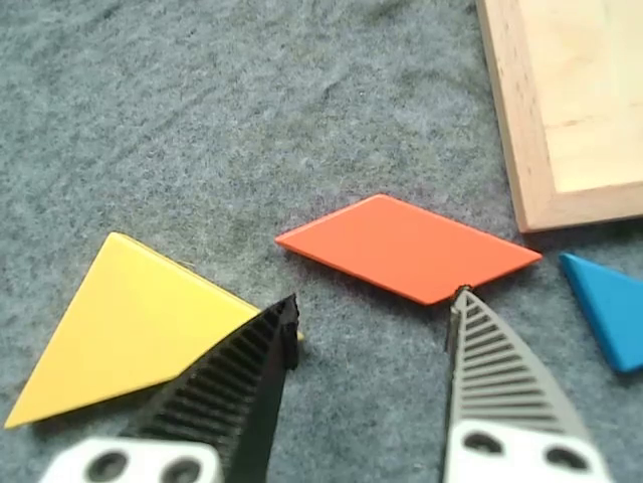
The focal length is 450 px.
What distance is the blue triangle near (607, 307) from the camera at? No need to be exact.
Roughly 12 centimetres.
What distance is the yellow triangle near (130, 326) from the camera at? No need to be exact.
Roughly 13 centimetres.
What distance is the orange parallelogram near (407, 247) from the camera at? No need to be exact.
Roughly 13 centimetres.
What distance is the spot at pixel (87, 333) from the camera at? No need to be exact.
Roughly 13 centimetres.
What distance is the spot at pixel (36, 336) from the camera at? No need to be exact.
Roughly 15 centimetres.
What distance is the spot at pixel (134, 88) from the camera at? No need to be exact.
Roughly 15 centimetres.
